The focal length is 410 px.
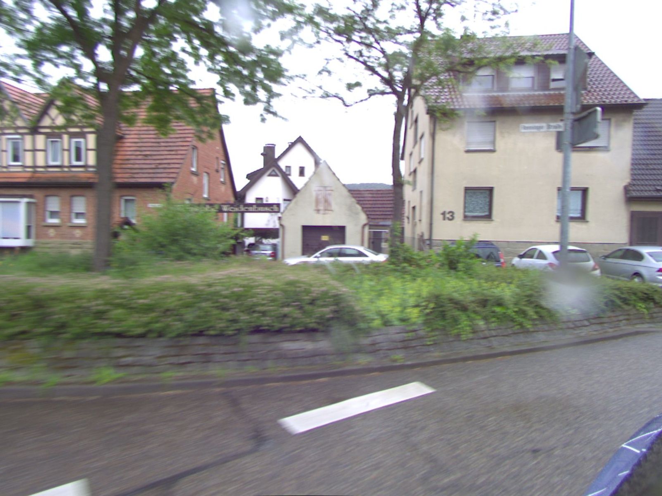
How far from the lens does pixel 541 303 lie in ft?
20.7

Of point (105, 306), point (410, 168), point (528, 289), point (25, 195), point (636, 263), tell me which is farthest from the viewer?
point (410, 168)

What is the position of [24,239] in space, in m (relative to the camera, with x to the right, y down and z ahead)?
(-15.18, -0.37, 19.43)

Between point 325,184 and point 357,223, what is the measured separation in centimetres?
225

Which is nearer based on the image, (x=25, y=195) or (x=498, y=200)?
(x=498, y=200)

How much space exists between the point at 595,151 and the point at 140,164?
2050 centimetres

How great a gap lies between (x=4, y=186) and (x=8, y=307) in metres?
21.0

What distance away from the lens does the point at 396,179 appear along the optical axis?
8837 millimetres

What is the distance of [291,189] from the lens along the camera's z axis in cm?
3702

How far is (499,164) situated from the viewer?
710 inches

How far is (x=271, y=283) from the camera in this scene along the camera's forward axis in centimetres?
472

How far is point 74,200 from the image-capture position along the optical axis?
19.9m

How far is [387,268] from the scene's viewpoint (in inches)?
318

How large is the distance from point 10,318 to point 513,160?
60.0ft

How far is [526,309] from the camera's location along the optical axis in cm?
606

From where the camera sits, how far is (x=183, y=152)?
66.4 feet

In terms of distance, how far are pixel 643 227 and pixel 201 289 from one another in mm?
19532

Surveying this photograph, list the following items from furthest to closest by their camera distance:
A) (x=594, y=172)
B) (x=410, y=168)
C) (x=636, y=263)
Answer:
(x=410, y=168)
(x=594, y=172)
(x=636, y=263)

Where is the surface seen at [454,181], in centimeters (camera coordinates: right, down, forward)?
(535, -278, 1821)

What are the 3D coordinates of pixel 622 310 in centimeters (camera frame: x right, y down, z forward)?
(484, 100, 718)

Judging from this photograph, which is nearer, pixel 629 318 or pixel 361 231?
pixel 629 318

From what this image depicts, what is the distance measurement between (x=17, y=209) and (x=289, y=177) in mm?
20852

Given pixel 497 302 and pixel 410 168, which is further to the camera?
pixel 410 168
